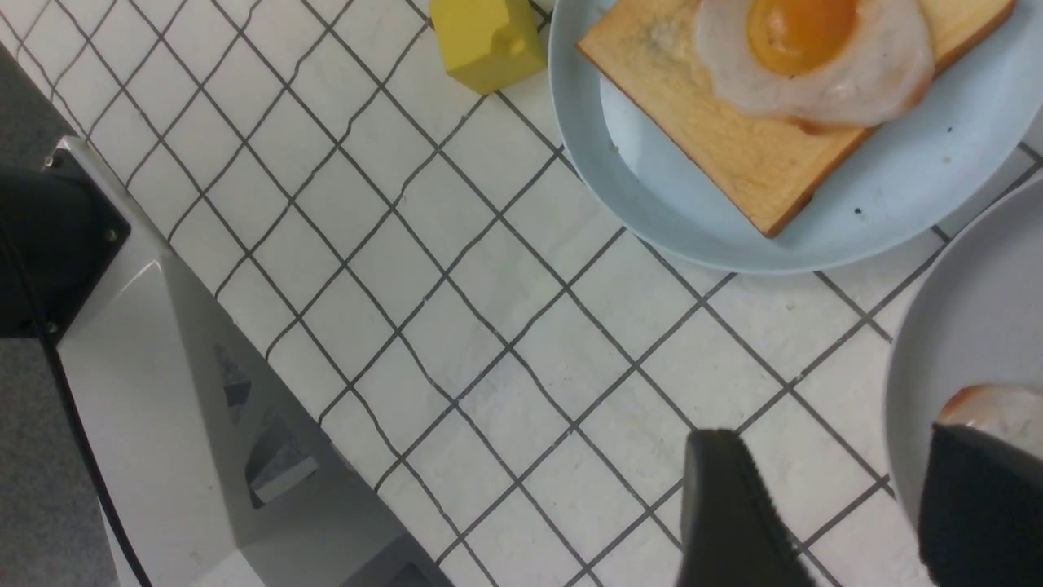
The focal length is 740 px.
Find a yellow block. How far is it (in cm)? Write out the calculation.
Location: (486, 37)
Edges: (439, 47), (544, 47)
Size in the image = 544 − 439 = 105 px
True size ≈ 4.7 cm
Depth = focal length × true size ÷ size in the image = 740 × 4.7 ÷ 105 = 33.1 cm
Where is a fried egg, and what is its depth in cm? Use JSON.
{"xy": [807, 57], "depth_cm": 27.7}
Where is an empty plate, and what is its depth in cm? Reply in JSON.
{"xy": [669, 204], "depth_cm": 31.8}
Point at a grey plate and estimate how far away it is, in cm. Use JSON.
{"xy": [953, 325], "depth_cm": 27.2}
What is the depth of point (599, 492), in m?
0.33
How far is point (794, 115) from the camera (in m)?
0.28
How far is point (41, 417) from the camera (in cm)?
147.0
